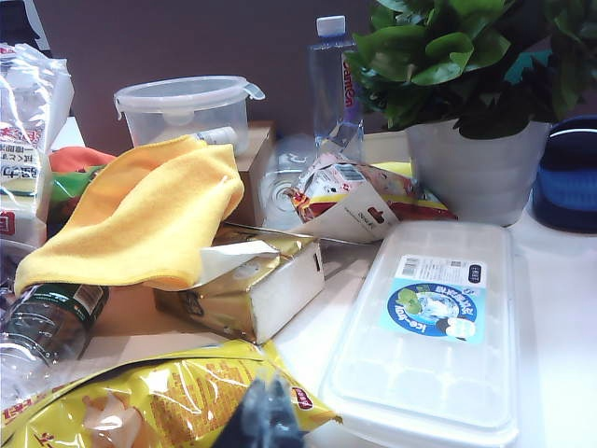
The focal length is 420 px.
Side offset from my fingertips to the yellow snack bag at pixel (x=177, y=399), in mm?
64 mm left.
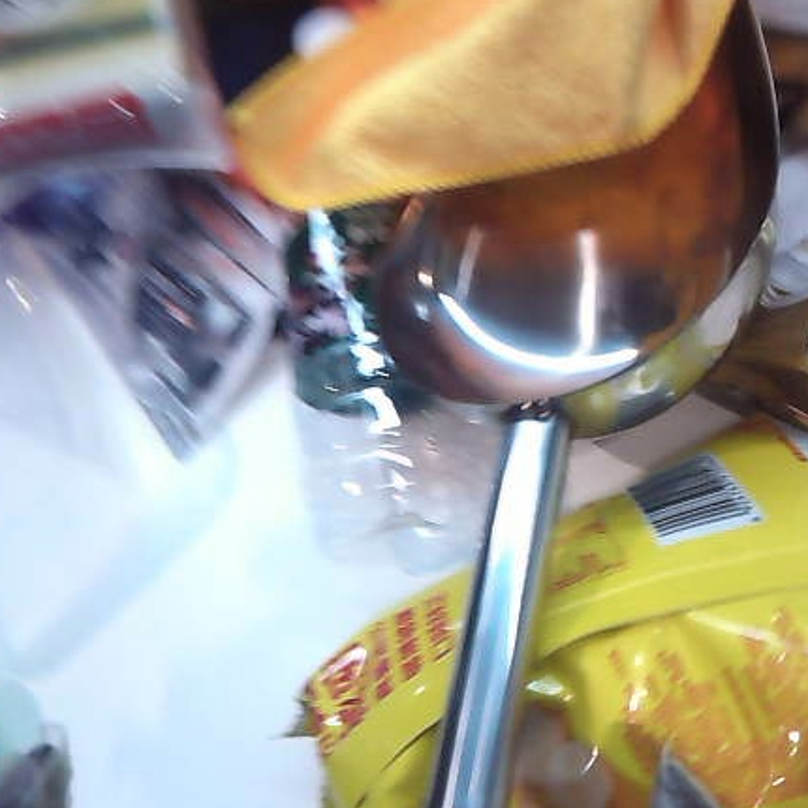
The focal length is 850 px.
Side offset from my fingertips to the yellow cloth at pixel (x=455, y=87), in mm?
11 mm right.
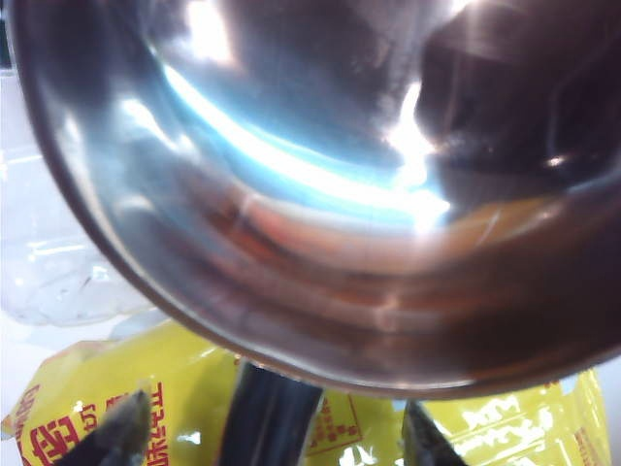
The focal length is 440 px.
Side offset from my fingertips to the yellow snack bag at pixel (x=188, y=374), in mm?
29 mm left.
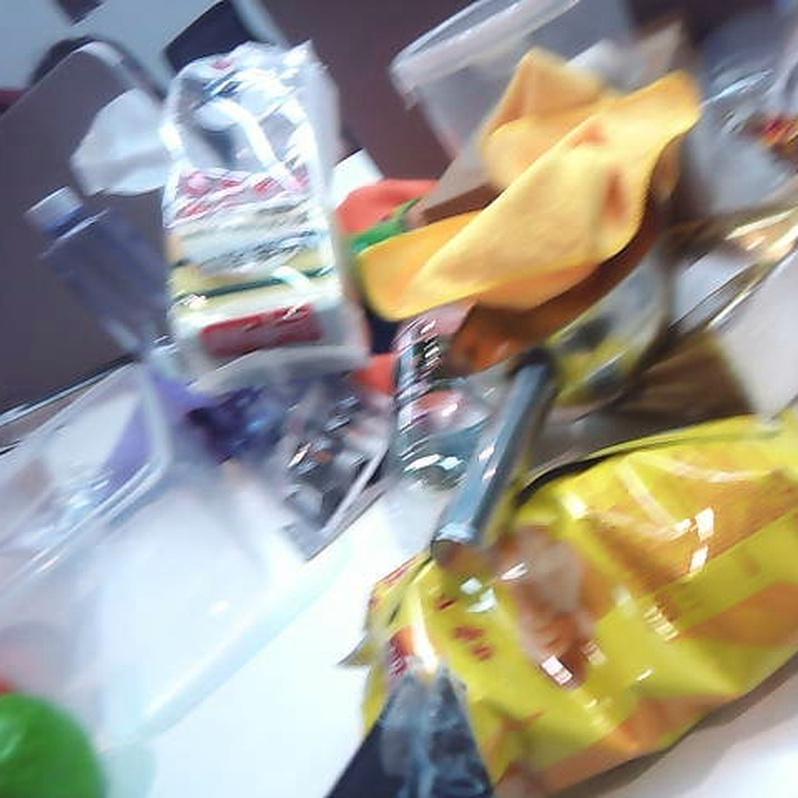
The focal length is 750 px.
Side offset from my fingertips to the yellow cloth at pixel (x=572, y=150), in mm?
43 mm right.
